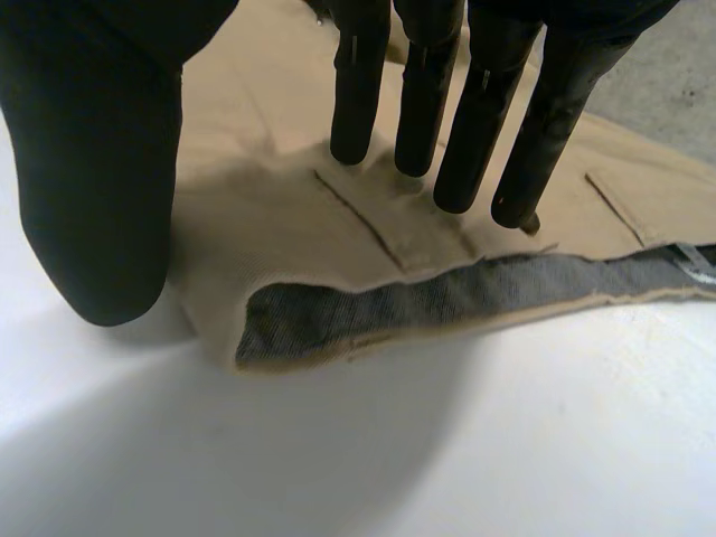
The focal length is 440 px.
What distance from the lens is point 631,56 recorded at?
23.79 inches

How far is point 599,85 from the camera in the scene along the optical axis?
0.637 meters

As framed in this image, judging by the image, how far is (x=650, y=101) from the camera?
1.993 ft

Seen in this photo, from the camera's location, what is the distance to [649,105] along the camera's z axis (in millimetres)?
610
